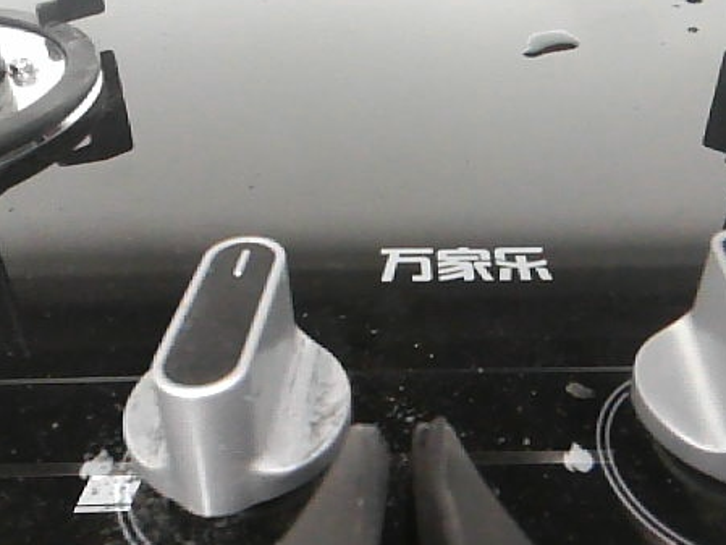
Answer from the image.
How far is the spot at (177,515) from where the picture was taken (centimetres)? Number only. 15.7
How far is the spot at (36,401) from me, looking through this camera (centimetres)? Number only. 18.4
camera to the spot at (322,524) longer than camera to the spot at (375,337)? No.
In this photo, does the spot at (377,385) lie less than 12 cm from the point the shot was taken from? No.
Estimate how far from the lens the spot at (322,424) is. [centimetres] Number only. 14.9
